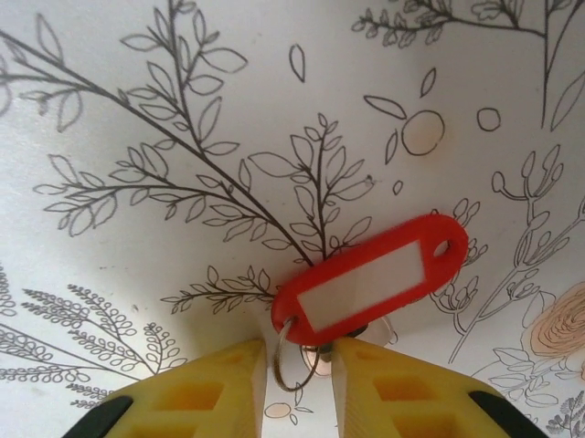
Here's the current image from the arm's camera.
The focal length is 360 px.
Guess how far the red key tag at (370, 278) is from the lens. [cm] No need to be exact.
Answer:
8 cm.
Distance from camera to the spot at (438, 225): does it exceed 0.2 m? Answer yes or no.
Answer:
No.
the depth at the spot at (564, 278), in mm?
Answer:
102 mm.
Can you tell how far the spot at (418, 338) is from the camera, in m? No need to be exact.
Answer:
0.10 m.
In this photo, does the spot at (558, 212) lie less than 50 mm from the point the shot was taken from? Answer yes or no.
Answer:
No.
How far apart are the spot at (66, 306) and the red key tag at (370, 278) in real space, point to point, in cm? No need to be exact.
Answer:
7 cm.
